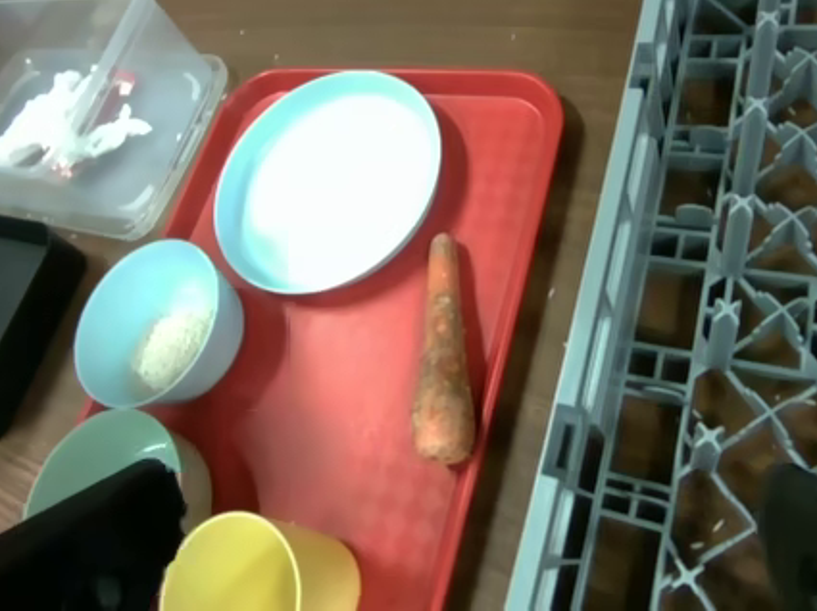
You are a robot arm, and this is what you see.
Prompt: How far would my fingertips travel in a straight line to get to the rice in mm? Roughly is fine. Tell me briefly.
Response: Distance from the fingertips to the rice: 419 millimeters.

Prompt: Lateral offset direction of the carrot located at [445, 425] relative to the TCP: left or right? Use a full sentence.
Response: With the gripper as reference, the carrot sits to the left.

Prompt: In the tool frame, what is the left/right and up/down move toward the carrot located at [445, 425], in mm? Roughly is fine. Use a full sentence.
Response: To center the carrot located at [445, 425] on the tool axis, the gripper moves 13 millimeters left and 148 millimeters down.

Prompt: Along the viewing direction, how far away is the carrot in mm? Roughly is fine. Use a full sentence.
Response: From the look of it, the carrot is 337 millimeters from the camera.

